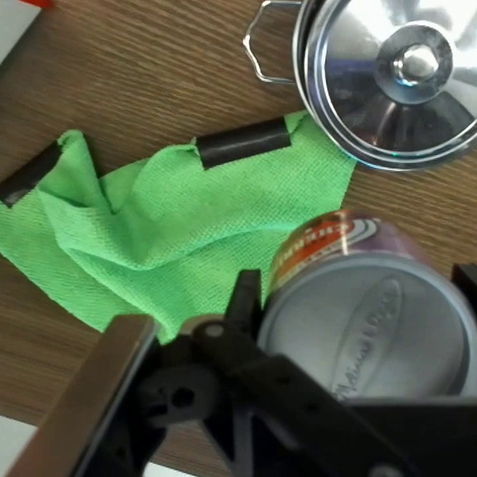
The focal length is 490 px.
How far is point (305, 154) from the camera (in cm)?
26.5
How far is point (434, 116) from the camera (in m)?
0.244
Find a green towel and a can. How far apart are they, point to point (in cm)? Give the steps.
Green towel: pixel (134, 242), depth ≈ 27.1 cm
Can: pixel (370, 320), depth ≈ 14.0 cm
Gap in the image plane ≈ 10.8 cm
Depth gap = 27.1 - 14.0 = 13.1 cm
Total distance = √(gap in the image plane² + depth gap²) = √(10.8² + 13.1²) = 17.0 cm
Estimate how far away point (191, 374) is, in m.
0.113
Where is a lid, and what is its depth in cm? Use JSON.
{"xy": [417, 61], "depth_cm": 22.9}
